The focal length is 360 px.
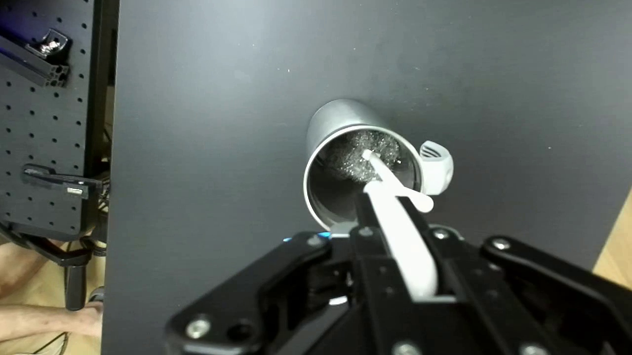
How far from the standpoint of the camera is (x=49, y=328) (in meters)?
0.979

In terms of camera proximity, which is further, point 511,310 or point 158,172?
point 158,172

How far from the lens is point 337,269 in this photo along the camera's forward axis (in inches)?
4.76

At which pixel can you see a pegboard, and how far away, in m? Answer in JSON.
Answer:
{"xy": [42, 143], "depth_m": 0.475}

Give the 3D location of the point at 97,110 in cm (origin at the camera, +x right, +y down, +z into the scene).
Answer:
(-29.3, -9.1, 48.0)

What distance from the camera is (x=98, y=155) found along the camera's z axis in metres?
0.506

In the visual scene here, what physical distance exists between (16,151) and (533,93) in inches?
26.52

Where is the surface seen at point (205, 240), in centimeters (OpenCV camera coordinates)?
(-16.0, 8.7, 51.5)

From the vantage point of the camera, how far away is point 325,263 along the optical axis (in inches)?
4.64

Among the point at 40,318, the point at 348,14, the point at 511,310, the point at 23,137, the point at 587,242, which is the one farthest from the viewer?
the point at 40,318

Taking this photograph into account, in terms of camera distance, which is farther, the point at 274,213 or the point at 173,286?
the point at 173,286

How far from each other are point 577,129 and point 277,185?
15.66 inches

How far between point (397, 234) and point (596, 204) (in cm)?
50.5

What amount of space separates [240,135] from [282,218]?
0.127 metres

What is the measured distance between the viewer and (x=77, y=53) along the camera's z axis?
44.6 cm

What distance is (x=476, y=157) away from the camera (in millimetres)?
479

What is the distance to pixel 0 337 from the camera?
92.8 centimetres

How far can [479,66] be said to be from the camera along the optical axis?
44.8 cm
